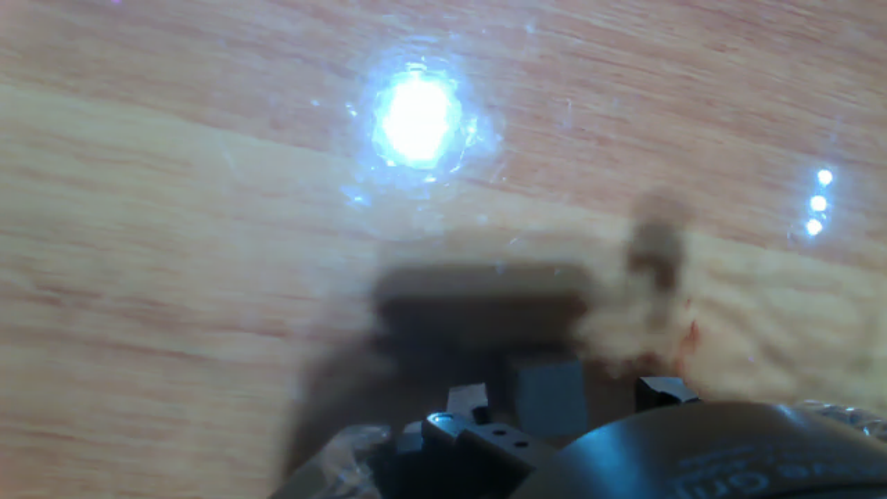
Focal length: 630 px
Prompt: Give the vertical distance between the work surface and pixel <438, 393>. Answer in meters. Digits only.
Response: 0.000

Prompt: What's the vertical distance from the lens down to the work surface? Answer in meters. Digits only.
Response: 0.282

